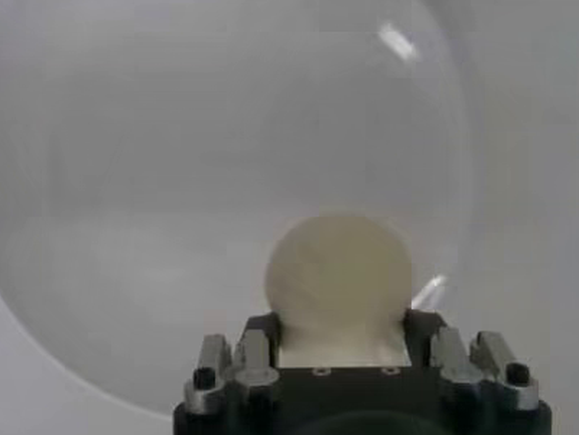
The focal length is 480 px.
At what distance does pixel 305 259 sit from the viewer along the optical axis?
0.241 meters

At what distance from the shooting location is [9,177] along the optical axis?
0.275 metres

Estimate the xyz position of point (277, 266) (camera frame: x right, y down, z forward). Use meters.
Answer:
(-0.005, 0.025, 0.241)

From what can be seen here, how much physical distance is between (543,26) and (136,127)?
0.305m

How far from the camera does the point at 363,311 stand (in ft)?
0.773

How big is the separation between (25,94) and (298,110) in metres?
0.157

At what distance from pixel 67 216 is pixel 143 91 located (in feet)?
0.283

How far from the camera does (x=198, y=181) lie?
30.3cm

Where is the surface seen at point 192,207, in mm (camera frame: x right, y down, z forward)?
(-60, -6, 304)

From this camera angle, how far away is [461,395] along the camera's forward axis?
0.483 feet

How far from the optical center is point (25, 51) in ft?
0.881

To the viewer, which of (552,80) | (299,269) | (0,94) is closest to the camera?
(299,269)

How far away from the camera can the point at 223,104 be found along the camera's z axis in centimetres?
30.2

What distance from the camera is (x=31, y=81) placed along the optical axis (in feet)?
0.896

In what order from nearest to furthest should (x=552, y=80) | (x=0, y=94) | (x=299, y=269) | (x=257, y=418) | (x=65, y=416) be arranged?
1. (x=257, y=418)
2. (x=299, y=269)
3. (x=0, y=94)
4. (x=65, y=416)
5. (x=552, y=80)

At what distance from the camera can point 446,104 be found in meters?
0.326

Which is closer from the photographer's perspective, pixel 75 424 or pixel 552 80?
pixel 75 424

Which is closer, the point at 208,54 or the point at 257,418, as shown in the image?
the point at 257,418

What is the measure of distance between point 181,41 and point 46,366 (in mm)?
213

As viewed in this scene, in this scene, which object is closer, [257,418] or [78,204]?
[257,418]

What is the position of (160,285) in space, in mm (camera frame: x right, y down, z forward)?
(-80, 42, 304)

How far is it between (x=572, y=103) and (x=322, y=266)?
0.866ft

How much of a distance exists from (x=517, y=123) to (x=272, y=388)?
11.63 inches
